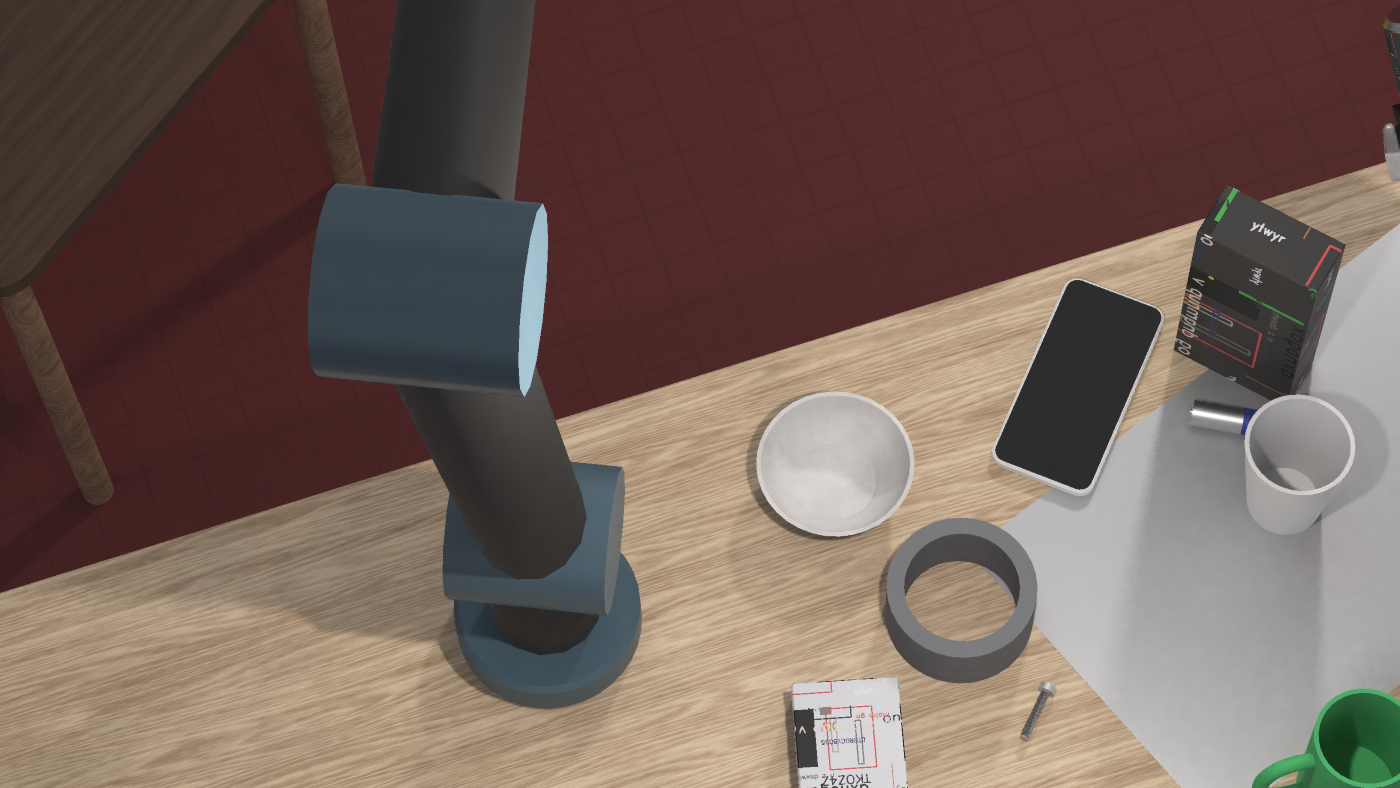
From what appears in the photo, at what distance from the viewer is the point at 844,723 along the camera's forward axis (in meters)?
2.52

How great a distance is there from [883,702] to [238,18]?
0.98 metres

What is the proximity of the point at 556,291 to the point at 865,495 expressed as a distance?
102.0 centimetres

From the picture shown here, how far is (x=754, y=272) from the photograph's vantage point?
3.59 metres

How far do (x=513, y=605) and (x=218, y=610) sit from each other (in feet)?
0.84

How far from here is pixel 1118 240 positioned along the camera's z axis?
359.6 cm

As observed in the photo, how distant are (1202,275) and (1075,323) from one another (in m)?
0.14

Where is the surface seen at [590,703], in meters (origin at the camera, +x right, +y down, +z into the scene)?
(-0.073, 0.205, 2.559)

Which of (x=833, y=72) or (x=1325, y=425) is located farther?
(x=833, y=72)

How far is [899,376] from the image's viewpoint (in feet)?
8.70

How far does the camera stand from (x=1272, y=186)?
3616 millimetres

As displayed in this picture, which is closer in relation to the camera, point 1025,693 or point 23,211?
point 1025,693

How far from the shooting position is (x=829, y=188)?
11.898 feet

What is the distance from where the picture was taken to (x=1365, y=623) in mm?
2568

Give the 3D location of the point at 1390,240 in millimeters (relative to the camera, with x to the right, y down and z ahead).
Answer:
(481, -107, 2687)

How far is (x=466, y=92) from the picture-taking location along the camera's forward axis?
193.1 cm

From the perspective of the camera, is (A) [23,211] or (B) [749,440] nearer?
(B) [749,440]

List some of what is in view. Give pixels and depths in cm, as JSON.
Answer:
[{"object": "bolt", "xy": [1038, 706], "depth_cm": 254.2}, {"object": "cup", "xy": [1295, 461], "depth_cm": 260.3}]
